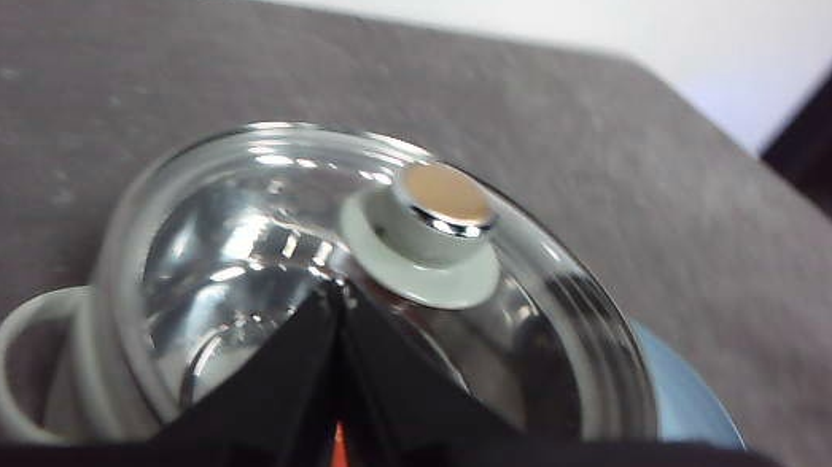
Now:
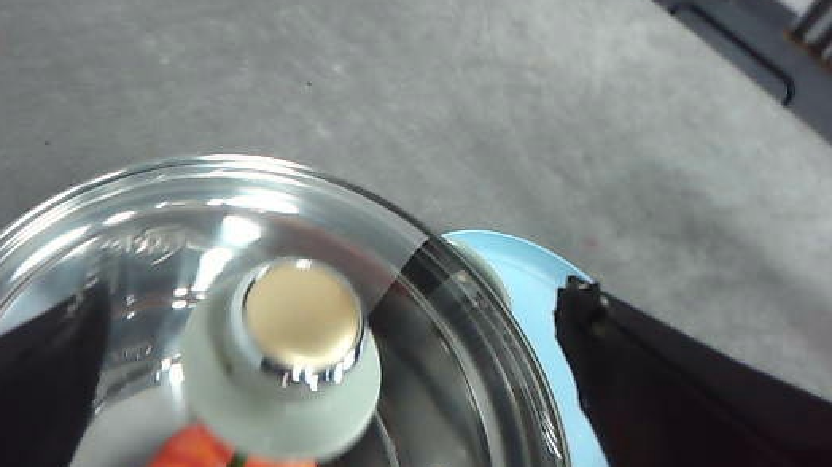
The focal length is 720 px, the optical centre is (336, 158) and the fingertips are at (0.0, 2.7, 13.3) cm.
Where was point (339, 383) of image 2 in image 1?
[467, 242]
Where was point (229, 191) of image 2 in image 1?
[371, 167]
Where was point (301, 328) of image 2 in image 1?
[444, 202]
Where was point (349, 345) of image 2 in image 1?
[477, 224]
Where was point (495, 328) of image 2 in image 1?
[591, 303]
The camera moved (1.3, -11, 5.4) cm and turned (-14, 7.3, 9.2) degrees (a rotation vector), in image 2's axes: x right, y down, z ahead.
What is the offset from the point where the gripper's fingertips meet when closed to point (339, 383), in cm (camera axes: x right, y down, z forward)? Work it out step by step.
Same point in image 1: (467, 242)
Lens distortion: small
With the camera's turn undone = (467, 242) rotated by (14, -7.3, -9.2) degrees = (372, 51)
Parallax in y = 51 - 383 = -332 px
Pixels from centre = 51 - 158 = -107 px
Depth = (focal length × move down - pixels from centre × move ahead) / parallax = (720 × (-11) - (-107) × 5.4) / (-332) = (-7920 - (-577.8)) / (-332) = -7342.2 / (-332) = 22.1 cm
Right of the camera = (x - centre x) × depth / focal length = (339 - 336) × 22.1 / 720 = 0.1 cm
Down from the camera = (y - centre y) × depth / focal length = (383 - 158) × 22.1 / 720 = 6.9 cm
From the fingertips = (right, down, depth) - fingertips = (0.1, 6.9, 22.1) - (0.0, 2.7, 13.3) = (0.1, 4.2, 8.8) cm
Between the fingers? no
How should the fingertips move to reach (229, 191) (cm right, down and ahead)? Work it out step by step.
Same point in image 1: (371, 167)
Lens distortion: small
With the camera's turn undone = (371, 167) rotated by (14, -7.3, -9.2) degrees = (265, -10)
Parallax in y = -10 - 191 = -201 px
Pixels from centre = -10 - 158 = -168 px
Depth = (focal length × move down - pixels from centre × move ahead) / parallax = (720 × (-11) - (-168) × 5.4) / (-201) = (-7920 - (-907.2)) / (-201) = -7012.8 / (-201) = 34.9 cm
Right of the camera = (x - centre x) × depth / focal length = (229 - 336) × 34.9 / 720 = -5.2 cm
Down from the camera = (y - centre y) × depth / focal length = (191 - 158) × 34.9 / 720 = 1.6 cm
From the fingertips = (right, down, depth) - fingertips = (-5.2, 1.6, 34.9) - (0.0, 2.7, 13.3) = (-5.2, -1.1, 21.6) cm
Between the fingers? no
